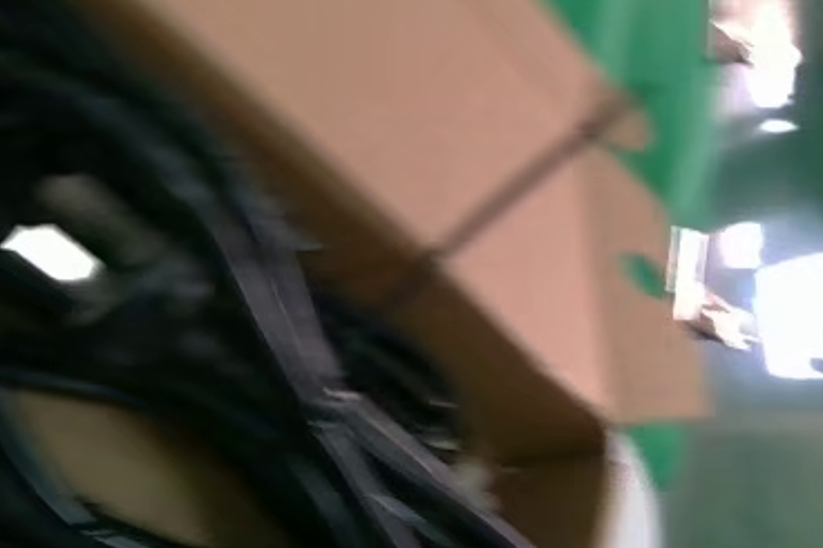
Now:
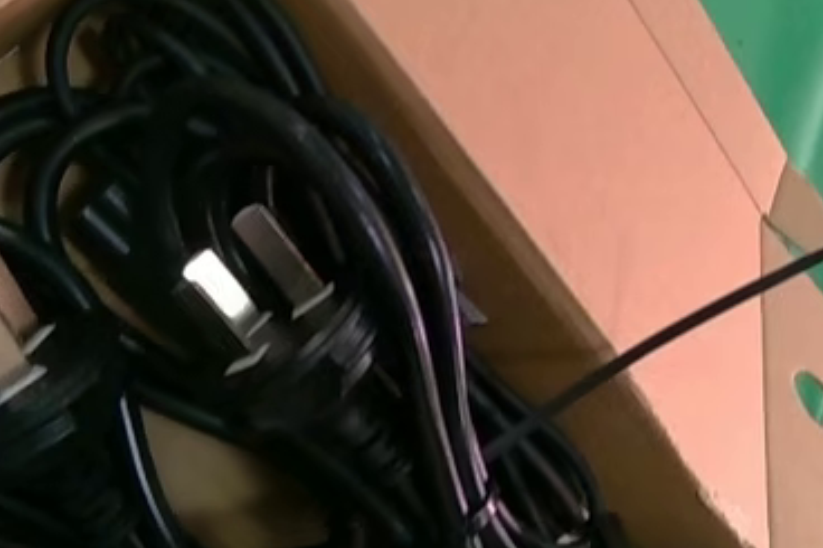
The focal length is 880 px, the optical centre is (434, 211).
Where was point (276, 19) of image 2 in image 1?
[63, 8]
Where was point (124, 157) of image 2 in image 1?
out of view
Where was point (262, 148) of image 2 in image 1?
[68, 124]
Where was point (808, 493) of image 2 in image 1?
[643, 353]
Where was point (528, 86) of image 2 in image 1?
[322, 36]
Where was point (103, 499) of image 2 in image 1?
out of view
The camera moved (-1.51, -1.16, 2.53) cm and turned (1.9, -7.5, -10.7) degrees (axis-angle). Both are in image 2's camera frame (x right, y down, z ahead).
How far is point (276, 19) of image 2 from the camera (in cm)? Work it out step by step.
In image 1: (63, 8)
Lens distortion: small
Without the rotation = (63, 8) rotated by (-1.9, 7.5, 10.7) degrees = (232, -5)
Disparity in x = 232 - 276 = -44 px
Pixels from centre = 232 - 434 = -202 px
Depth = (focal length * move right - pixels from centre * move ahead) / disparity = (880 * (-1.51) - (-202) * 2.53) / (-44) = (-1328.8 - (-511.06)) / (-44) = -817.74 / (-44) = 18.6 cm
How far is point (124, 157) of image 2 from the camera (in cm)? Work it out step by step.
In image 1: out of view, so can't triangulate
Estimated depth: about 18.5 cm
